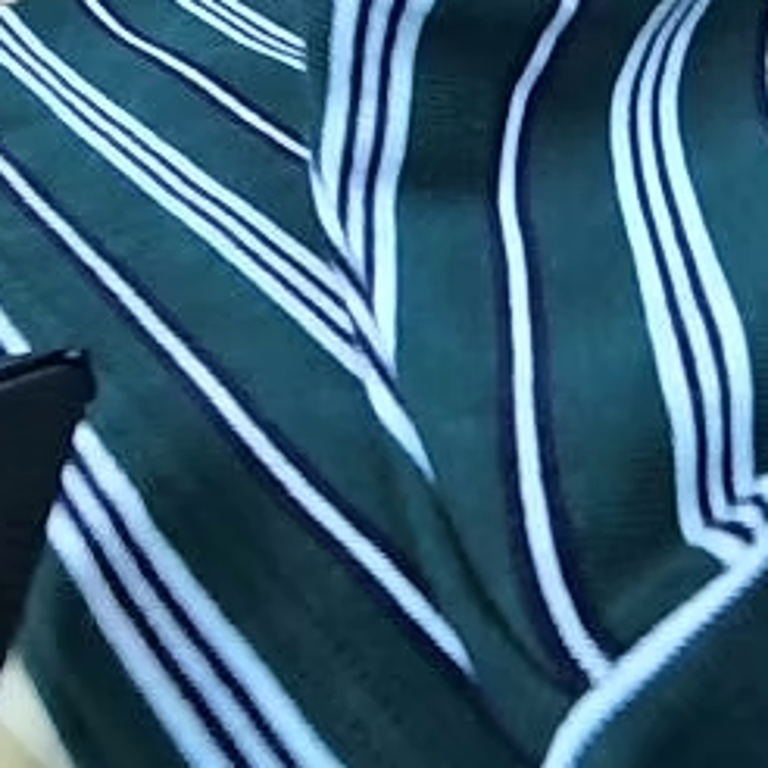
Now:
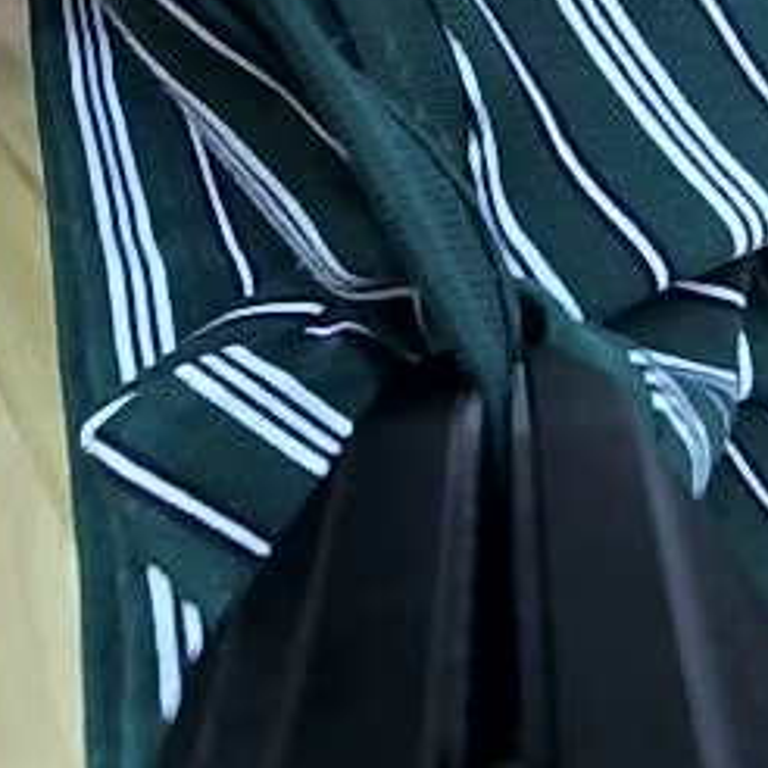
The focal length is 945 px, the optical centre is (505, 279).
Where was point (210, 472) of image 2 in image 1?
moved
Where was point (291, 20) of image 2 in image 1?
moved
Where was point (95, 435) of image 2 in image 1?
moved
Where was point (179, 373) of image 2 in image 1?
moved
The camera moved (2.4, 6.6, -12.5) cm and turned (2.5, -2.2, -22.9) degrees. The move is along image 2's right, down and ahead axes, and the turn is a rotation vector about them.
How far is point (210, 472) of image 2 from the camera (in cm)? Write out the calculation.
Same point in image 1: it moved, so can't triangulate
Depth by eye: about 11.4 cm
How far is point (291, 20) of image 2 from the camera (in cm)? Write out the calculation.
Same point in image 1: it moved, so can't triangulate
Depth by eye: about 11.0 cm
